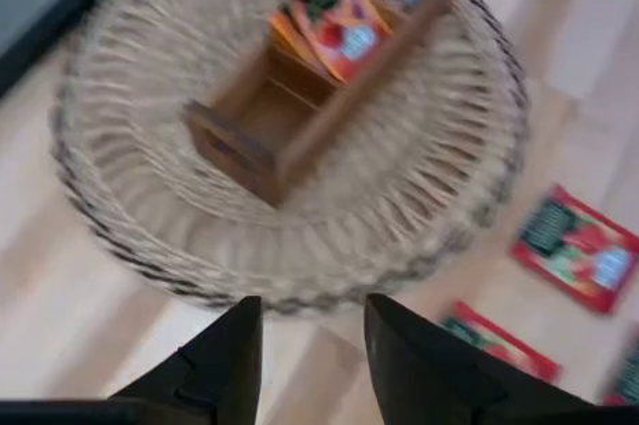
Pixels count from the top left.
How far in the gripper's pointing direction does the red sachet at (573,246) lie beyond the fingertips (inches)? Just the number.
=> 7.4
Left or right: which way must the jaws travel to line up with the red sachet at (573,246)?
=> right
